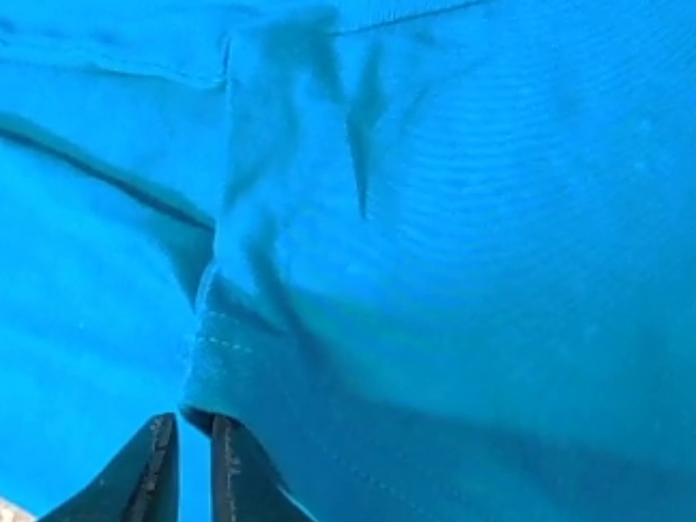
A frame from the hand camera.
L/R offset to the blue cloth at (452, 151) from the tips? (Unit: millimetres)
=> right 45mm
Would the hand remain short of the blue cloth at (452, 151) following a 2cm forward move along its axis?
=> yes
